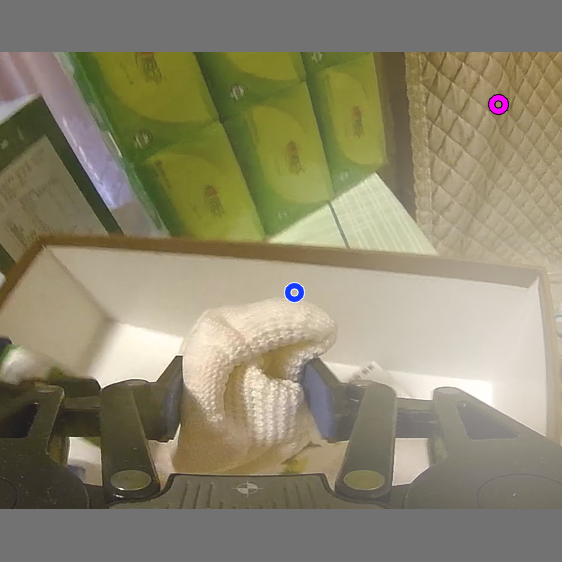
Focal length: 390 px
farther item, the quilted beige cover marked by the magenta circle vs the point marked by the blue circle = the quilted beige cover marked by the magenta circle
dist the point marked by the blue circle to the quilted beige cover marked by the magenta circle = 39.9 cm
